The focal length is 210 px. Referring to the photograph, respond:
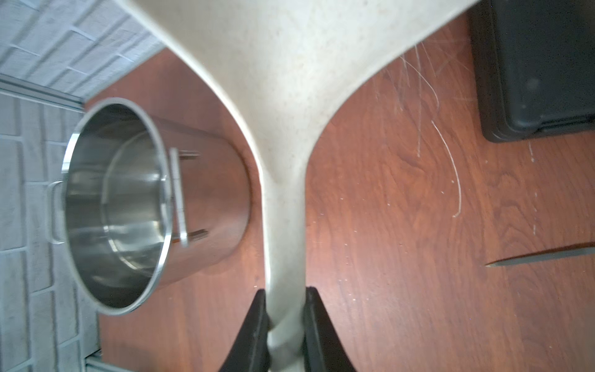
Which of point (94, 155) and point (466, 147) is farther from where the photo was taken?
point (94, 155)

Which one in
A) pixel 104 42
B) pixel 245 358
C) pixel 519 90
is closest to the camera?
pixel 245 358

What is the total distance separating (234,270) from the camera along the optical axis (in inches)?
15.41

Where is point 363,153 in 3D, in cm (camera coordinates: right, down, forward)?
(10.9, -3.9, 30.2)

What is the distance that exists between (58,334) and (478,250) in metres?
0.99

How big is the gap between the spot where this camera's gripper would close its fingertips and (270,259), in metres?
0.04

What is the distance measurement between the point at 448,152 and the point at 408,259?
139 millimetres

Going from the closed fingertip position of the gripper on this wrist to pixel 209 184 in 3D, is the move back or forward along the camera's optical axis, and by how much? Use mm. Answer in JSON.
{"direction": "forward", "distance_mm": 190}

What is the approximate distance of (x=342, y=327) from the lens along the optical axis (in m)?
0.31

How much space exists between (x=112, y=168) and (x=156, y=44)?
1.006 feet

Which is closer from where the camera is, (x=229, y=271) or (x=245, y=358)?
(x=245, y=358)

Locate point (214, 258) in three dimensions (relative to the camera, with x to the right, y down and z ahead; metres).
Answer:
(-0.118, 0.113, 0.334)

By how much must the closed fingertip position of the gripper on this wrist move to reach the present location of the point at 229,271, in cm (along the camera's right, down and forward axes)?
(-11.2, 10.6, 30.1)

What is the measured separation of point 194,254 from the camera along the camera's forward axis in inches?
10.94

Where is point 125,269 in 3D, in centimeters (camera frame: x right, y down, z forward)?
(-28.0, 14.0, 36.1)

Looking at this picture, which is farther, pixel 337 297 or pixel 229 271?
pixel 229 271

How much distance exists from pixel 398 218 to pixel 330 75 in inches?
10.72

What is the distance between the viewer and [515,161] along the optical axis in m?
0.24

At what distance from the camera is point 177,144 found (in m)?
0.26

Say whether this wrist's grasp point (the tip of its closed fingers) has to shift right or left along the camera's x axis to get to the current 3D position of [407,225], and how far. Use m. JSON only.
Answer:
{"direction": "right", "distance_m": 0.160}

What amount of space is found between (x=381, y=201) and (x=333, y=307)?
16.6 cm

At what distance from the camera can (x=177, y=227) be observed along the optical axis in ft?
0.77

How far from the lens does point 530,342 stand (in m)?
0.23

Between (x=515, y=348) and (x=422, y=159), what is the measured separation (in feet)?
0.73

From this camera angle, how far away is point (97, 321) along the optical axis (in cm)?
64.7

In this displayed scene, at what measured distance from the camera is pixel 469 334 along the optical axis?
253mm

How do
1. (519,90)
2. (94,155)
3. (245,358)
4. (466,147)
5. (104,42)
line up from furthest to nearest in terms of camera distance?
(104,42), (94,155), (466,147), (519,90), (245,358)
